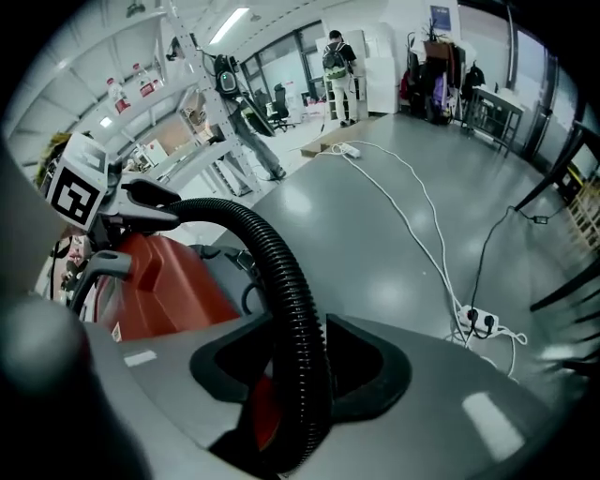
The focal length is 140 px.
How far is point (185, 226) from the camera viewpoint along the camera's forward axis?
1.150m

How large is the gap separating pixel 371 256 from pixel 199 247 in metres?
0.502

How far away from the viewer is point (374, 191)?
25.45 inches

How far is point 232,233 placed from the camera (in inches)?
28.01

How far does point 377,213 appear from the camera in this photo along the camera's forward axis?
0.572 m

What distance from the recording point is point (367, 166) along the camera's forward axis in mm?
781

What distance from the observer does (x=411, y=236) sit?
47.2cm

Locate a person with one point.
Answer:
(336, 56)

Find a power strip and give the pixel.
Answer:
(483, 323)

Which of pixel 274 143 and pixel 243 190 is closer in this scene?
pixel 243 190

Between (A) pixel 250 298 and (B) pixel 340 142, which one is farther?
(B) pixel 340 142

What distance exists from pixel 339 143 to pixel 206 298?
1351mm

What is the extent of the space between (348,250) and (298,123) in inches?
164.56

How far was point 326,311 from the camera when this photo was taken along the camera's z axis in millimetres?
412

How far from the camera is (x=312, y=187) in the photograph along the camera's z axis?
769 millimetres

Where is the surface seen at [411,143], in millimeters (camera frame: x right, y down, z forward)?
(963, -861, 887)

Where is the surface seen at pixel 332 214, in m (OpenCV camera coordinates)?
(0.146, -0.130, 0.627)

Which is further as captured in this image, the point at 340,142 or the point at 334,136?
the point at 334,136

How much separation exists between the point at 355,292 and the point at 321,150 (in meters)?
1.645
